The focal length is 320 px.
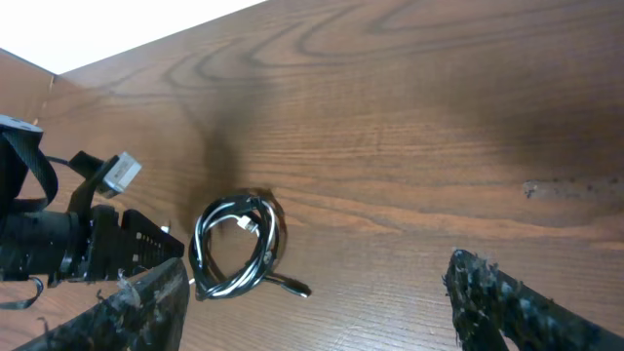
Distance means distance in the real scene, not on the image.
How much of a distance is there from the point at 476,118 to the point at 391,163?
8.9cm

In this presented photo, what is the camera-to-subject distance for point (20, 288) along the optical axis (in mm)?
617

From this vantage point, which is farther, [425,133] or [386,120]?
[386,120]

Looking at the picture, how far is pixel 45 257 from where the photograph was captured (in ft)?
0.869

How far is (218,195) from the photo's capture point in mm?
429

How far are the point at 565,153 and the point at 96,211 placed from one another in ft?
1.346

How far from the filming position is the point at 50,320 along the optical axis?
0.539 m

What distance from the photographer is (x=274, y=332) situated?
0.333m

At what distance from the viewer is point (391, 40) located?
36.8 cm

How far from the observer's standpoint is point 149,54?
0.637 meters

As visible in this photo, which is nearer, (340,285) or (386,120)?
(340,285)

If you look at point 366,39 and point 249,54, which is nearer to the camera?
point 366,39

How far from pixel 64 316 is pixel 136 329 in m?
0.606

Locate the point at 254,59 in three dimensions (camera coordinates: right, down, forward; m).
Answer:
(-0.081, -0.171, 0.474)

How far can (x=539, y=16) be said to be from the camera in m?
0.296

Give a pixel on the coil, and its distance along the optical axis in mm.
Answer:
[239, 245], 389 mm

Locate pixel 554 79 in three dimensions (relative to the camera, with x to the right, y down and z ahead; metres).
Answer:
(0.215, -0.083, 0.275)

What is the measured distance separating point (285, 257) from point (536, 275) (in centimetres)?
23.1
